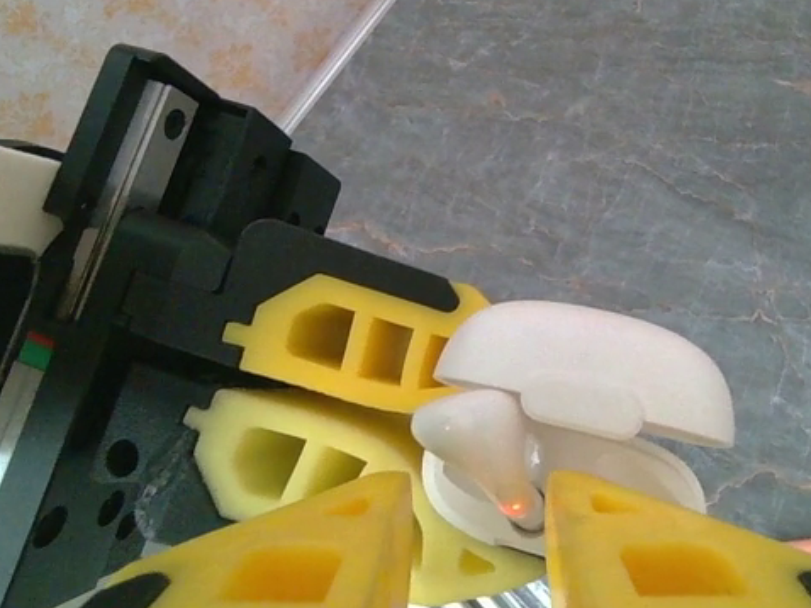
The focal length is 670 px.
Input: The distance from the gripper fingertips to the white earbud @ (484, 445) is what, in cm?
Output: Approx. 0.8 cm.
